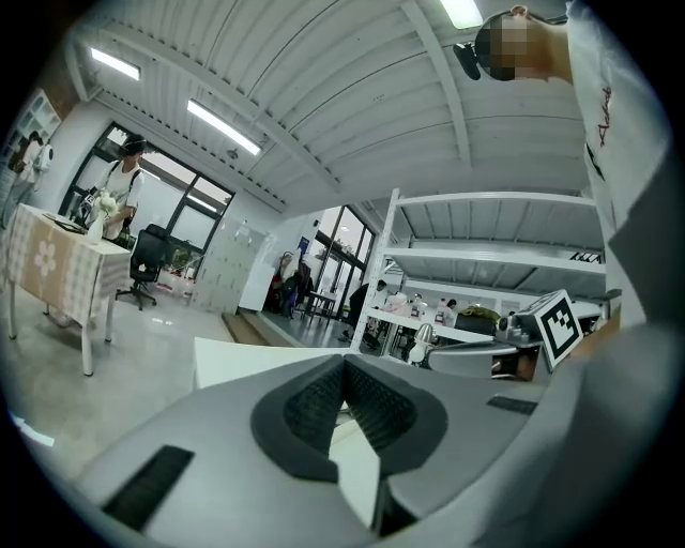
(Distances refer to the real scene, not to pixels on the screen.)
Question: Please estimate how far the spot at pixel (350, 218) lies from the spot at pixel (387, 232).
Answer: roughly 4.77 meters

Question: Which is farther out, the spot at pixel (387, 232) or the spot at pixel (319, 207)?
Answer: the spot at pixel (319, 207)

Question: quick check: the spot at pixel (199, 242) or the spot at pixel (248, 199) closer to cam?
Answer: the spot at pixel (199, 242)

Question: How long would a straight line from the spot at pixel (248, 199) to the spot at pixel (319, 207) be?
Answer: roughly 1.77 meters

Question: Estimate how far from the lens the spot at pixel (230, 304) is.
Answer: roughly 2.82 meters

